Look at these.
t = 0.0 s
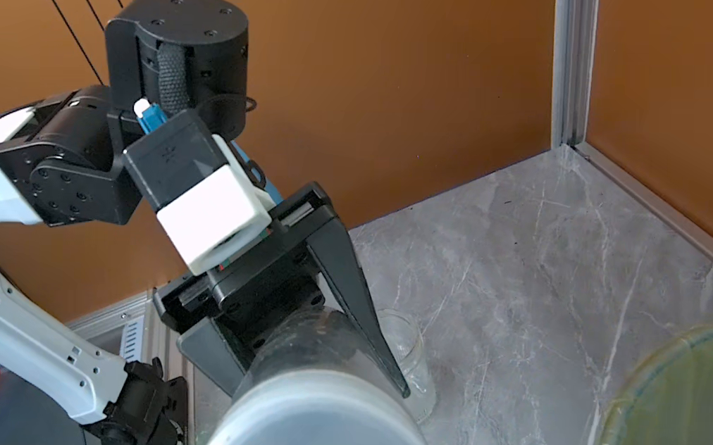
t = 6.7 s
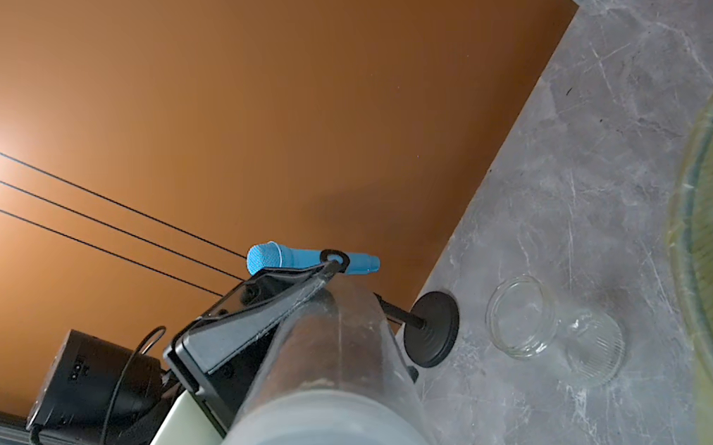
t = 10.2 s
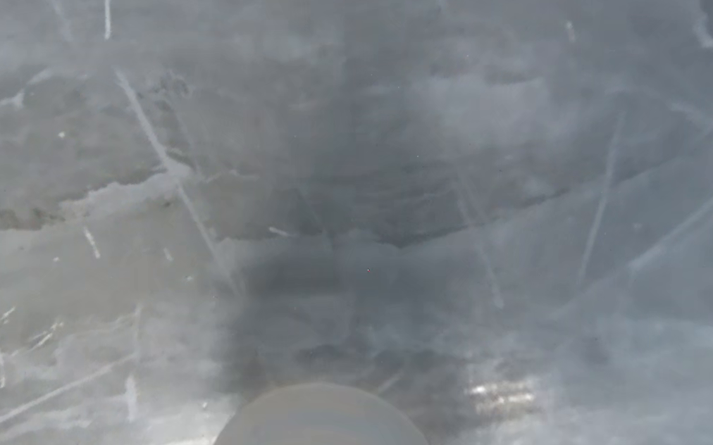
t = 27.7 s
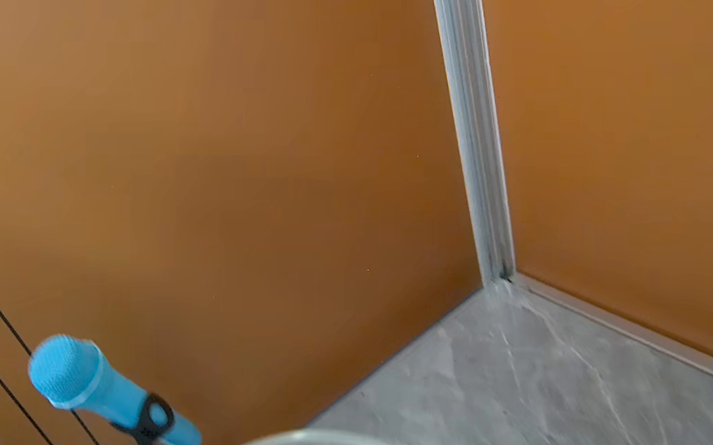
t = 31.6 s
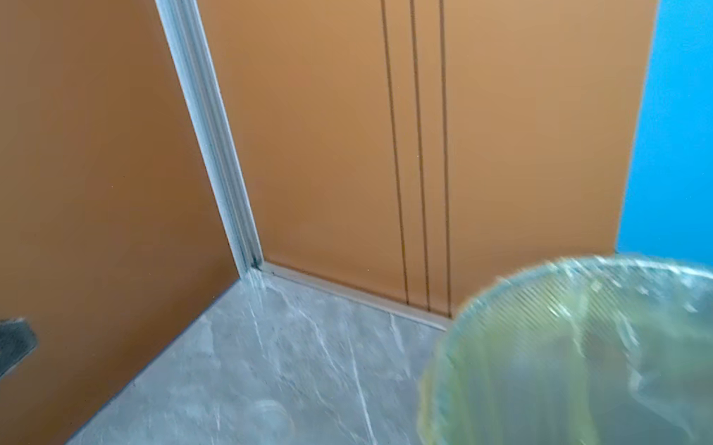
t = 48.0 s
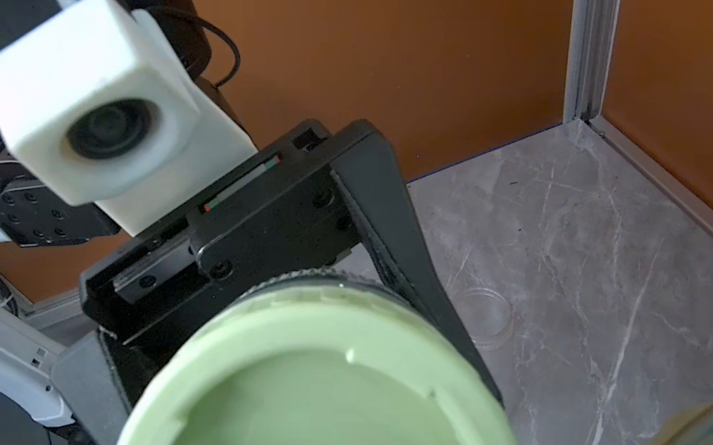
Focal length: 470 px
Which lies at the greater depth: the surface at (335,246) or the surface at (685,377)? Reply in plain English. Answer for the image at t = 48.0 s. The surface at (685,377) is the more distant one.
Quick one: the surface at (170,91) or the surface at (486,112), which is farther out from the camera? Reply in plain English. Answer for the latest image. The surface at (486,112), I'd say.
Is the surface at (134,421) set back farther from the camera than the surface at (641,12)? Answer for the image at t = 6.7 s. no
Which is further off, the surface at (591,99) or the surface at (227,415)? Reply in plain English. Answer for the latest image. My answer is the surface at (591,99).
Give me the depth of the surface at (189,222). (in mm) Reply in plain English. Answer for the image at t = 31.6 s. Around 815 mm.
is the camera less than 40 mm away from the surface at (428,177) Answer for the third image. no
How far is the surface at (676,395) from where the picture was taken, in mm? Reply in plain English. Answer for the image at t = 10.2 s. About 110 mm from the camera.
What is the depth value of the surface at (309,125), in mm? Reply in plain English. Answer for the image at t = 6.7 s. Around 736 mm.
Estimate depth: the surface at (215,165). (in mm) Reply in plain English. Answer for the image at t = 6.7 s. I'd estimate 706 mm.
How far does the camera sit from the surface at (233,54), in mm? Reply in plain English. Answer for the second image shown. Around 670 mm.
